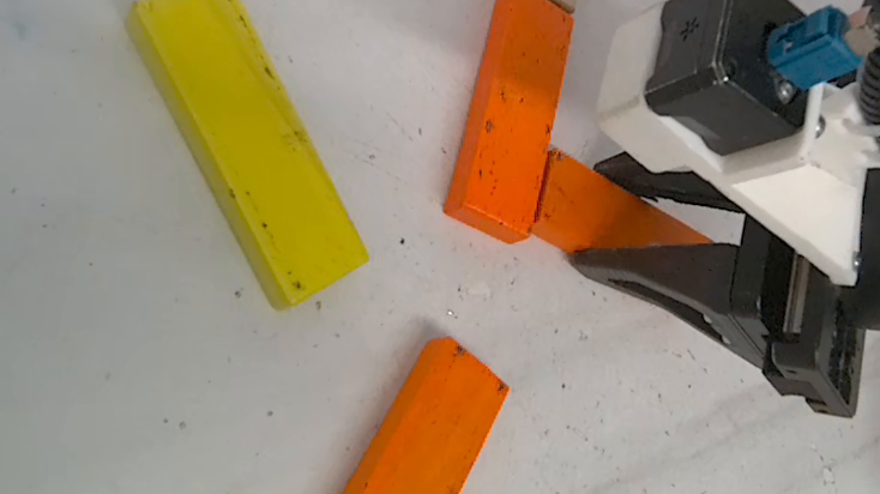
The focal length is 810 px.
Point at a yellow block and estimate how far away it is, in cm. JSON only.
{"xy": [191, 28], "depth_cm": 22.3}
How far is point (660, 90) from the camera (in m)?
0.189
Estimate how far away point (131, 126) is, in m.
0.221
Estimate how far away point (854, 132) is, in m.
0.205
